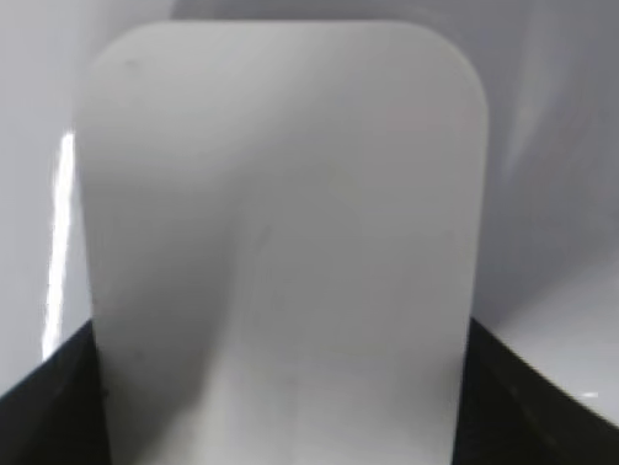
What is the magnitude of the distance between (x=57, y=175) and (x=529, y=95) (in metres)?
0.105

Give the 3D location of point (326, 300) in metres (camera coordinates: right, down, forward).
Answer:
(0.003, 0.011, 0.098)

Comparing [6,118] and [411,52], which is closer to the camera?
[411,52]

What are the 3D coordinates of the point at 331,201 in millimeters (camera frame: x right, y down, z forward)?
(3, -5, 93)

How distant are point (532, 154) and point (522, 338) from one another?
0.044 m

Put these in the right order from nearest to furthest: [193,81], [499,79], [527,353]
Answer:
[193,81], [499,79], [527,353]

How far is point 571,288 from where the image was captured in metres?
0.135

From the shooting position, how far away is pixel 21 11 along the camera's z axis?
12.6cm

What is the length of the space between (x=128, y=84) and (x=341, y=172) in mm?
34

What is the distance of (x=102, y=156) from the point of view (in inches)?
3.52

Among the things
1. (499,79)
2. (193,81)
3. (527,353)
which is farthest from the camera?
(527,353)

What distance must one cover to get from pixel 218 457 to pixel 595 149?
0.305 feet

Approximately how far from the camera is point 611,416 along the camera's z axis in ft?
0.475

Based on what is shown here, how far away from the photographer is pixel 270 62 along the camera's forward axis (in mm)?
87

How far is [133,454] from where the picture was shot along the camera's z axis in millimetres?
106

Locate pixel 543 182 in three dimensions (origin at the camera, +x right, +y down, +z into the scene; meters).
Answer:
(0.048, -0.010, 0.127)

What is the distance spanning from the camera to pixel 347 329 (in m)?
0.100

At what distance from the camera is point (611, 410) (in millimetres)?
144

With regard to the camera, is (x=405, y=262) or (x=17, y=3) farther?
(x=17, y=3)

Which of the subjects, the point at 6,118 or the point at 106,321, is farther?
the point at 6,118

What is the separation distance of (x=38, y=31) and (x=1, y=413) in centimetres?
8.3

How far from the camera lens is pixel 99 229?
0.093 m

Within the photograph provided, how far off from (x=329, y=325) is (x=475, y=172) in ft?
0.110
